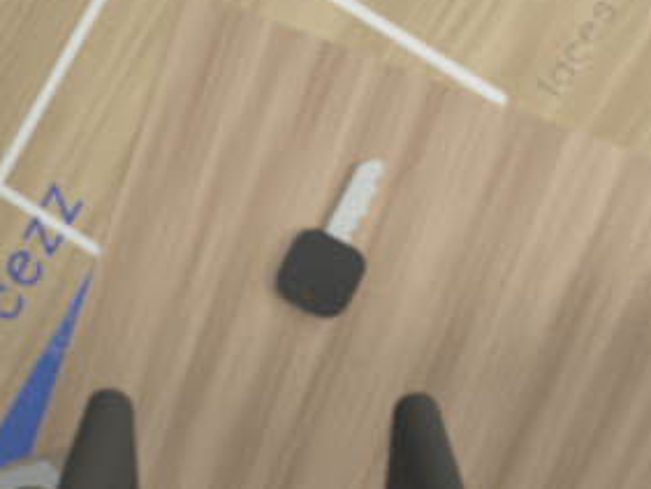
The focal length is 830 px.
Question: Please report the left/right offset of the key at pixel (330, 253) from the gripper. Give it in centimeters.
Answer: My estimate is 1.8 cm to the right.

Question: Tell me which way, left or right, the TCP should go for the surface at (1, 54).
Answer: Pretty sure it's left.

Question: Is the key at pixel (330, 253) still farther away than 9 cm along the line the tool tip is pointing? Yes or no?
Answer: Yes.

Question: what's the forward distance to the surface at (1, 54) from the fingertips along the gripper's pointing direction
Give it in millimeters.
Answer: Around 146 mm forward.

